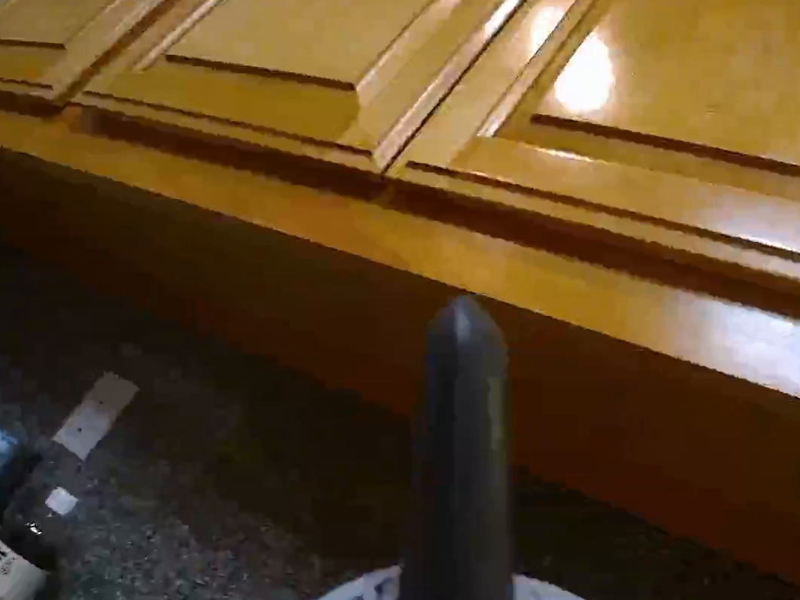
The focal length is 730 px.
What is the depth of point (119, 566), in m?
0.76
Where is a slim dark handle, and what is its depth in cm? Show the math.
Pixel: (453, 599)
Edge pixels: (399, 590), (513, 590)
Span in pixels = 513 - 399 = 114 px
Actual span ≈ 1.6 cm
Depth = focal length * actual span / span in pixels = 730 * 1.6 / 114 = 10.2 cm
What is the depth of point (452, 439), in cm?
10.8
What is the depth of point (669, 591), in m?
0.60
